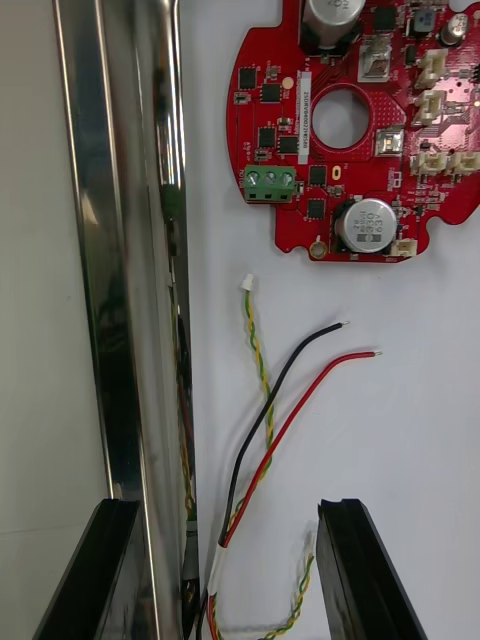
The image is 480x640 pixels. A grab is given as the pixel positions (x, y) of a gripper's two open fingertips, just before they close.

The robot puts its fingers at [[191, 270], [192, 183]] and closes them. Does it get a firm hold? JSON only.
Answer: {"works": false, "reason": "misses"}

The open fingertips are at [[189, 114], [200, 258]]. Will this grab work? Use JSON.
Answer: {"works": false, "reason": "misses"}

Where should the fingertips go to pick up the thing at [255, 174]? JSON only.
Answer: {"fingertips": [[267, 235], [269, 134]]}

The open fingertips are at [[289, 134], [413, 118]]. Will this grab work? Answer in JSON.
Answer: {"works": false, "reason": "misses"}

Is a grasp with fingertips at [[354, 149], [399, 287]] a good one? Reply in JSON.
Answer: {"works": true}

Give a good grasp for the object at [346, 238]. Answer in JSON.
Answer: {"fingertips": [[300, 235], [419, 220]]}

